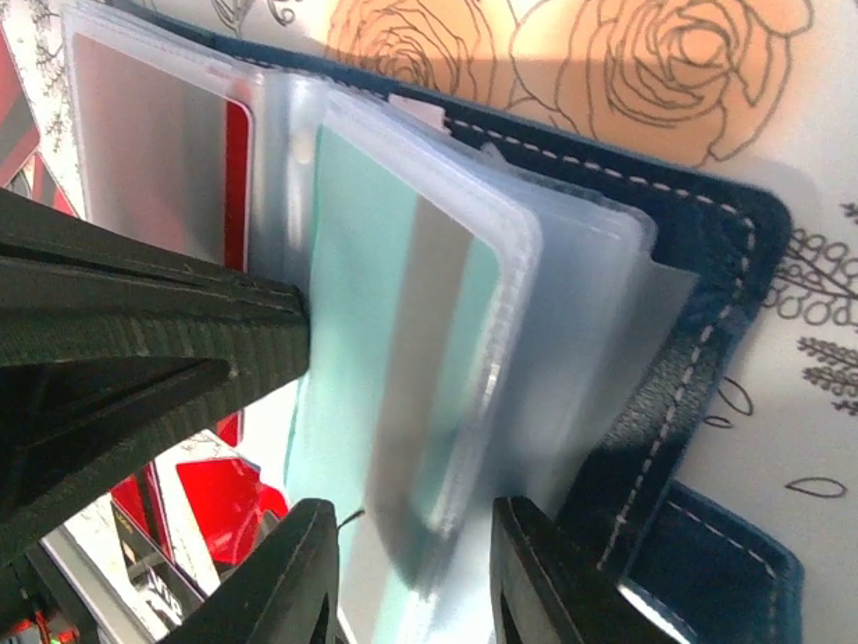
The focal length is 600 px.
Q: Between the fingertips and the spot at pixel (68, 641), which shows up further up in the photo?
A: The fingertips are further up in the photo.
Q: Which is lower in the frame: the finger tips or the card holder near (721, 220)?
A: The finger tips are lower in the frame.
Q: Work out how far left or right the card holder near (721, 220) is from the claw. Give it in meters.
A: Maybe 0.034 meters right.
